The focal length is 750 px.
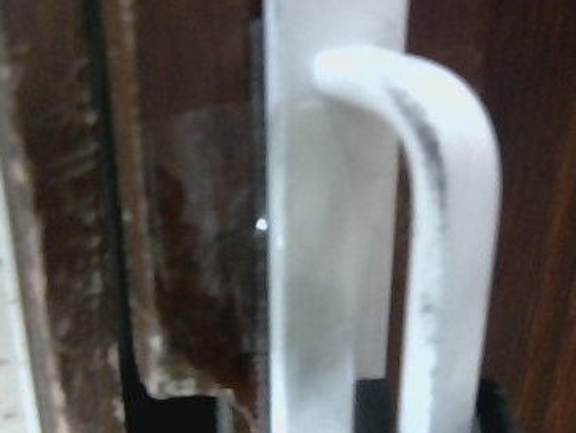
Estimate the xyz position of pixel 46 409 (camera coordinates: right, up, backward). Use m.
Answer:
(-0.042, -0.034, -0.135)

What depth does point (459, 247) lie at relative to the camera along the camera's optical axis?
11.3 cm

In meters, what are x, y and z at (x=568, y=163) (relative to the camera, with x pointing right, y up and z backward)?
(0.077, 0.015, -0.198)

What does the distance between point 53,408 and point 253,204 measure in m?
0.05

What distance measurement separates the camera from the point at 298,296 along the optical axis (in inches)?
5.48

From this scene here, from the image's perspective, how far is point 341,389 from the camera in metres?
0.15

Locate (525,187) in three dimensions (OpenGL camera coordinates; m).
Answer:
(0.062, 0.008, -0.190)

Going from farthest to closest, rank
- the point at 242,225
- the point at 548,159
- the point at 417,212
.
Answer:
1. the point at 548,159
2. the point at 242,225
3. the point at 417,212

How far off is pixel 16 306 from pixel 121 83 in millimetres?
42

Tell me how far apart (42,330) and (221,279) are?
3.1cm

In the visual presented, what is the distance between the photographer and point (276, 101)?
0.12 m

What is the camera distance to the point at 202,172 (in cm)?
12.7

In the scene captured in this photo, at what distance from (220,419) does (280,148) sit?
0.201 ft

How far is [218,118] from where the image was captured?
12.5cm

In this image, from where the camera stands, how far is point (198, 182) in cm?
12.7

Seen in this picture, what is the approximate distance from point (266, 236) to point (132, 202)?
26 millimetres

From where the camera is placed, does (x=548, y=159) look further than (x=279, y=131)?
Yes

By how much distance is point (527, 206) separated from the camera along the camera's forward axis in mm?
194

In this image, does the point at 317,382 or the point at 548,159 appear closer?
the point at 317,382

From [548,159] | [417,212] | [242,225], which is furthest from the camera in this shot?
[548,159]

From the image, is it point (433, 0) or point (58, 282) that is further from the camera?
point (433, 0)

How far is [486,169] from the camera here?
0.11 metres
